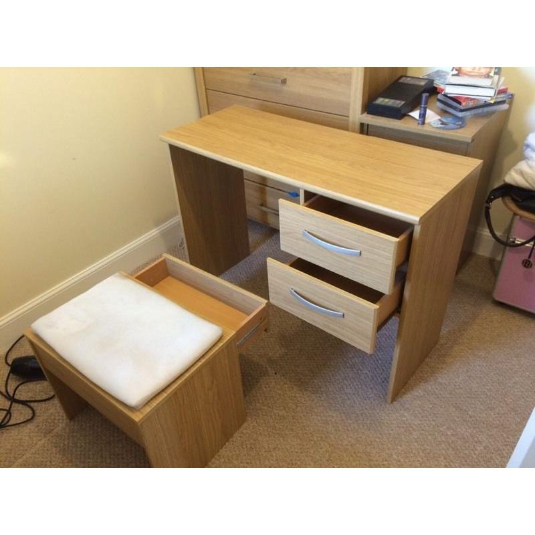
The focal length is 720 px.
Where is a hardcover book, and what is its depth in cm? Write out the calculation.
Location: (475, 75)
Endpoints: (448, 76), (499, 75)
Span in pixels = sqrt((499 - 448)**2 + (76 - 75)**2) = 51 px
True span ~ 16.6 cm
Depth = focal length * true span / span in pixels = 720 * 16.6 / 51 = 234.4 cm
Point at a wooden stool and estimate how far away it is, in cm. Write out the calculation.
Location: (193, 391)
Endpoints: (121, 427), (253, 295)
Span in pixels = sqrt((253 - 121)**2 + (427 - 295)**2) = 187 px
True span ~ 53.5 cm
Depth = focal length * true span / span in pixels = 720 * 53.5 / 187 = 206.0 cm
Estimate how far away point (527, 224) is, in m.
2.404
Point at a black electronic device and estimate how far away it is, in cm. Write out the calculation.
Location: (400, 97)
Endpoints: (369, 113), (431, 79)
Span in pixels = sqrt((431 - 369)**2 + (113 - 79)**2) = 71 px
True span ~ 24.0 cm
Depth = focal length * true span / span in pixels = 720 * 24.0 / 71 = 243.4 cm
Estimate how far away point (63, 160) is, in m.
2.543
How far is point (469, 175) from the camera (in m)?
2.064
